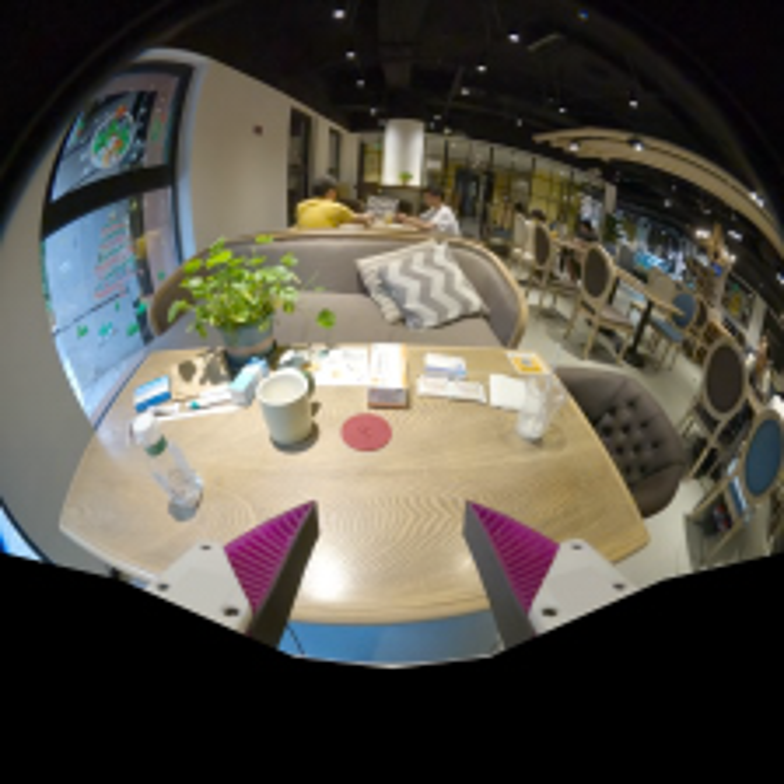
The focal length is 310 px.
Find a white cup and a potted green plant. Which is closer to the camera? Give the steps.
White cup: at (288, 404), depth ≈ 44.5 cm
Potted green plant: at (239, 299), depth ≈ 55.1 cm
Comparison: 44.5 < 55.1
Answer: white cup
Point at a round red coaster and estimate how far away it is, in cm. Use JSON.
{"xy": [369, 435], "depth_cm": 53.2}
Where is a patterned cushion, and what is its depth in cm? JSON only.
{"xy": [421, 288], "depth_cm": 131.5}
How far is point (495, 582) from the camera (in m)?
0.09
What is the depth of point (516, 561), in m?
0.09
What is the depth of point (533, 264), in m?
2.72
